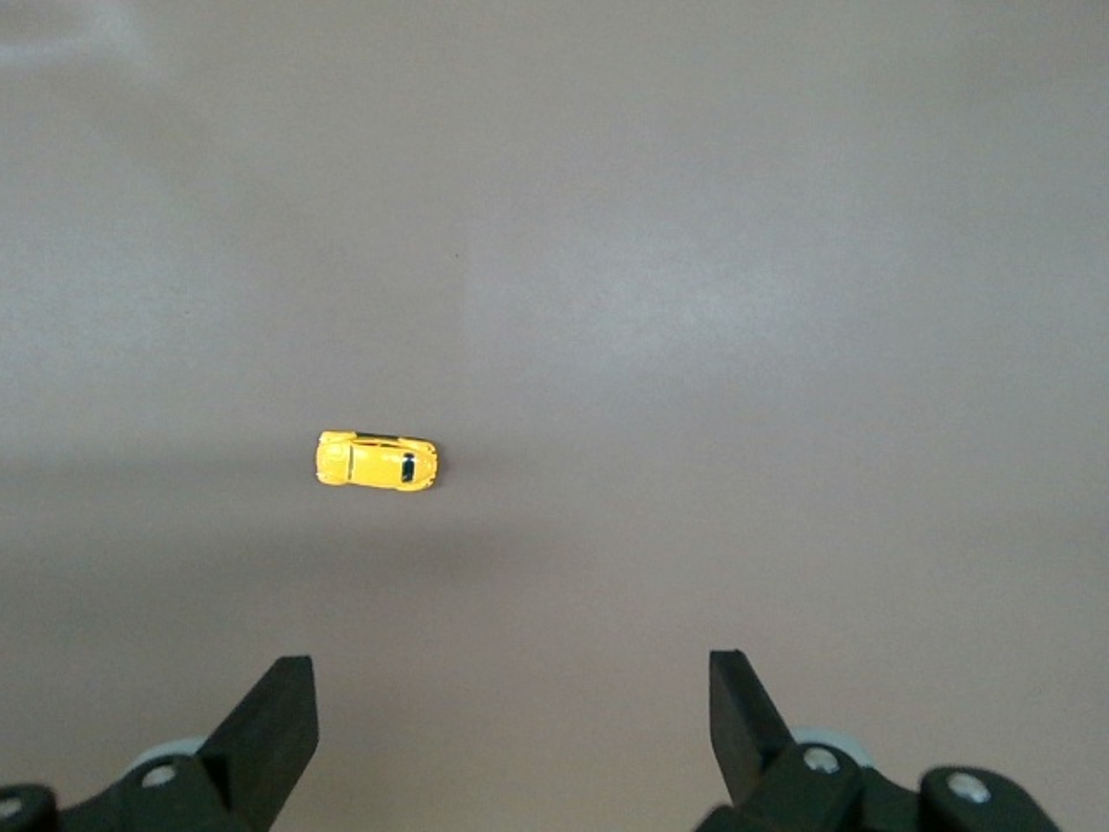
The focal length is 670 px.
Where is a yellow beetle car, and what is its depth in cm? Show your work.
Location: (375, 460)
Endpoints: (316, 456), (436, 466)
Span in the image = √((436 − 316)² + (466 − 456)²) = 120 px
Physical span ≈ 10.4 cm
Depth = focal length × physical span ÷ span in the image = 670 × 10.4 ÷ 120 = 58.1 cm
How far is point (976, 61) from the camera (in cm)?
56.9
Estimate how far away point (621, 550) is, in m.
0.607
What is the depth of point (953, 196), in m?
0.579
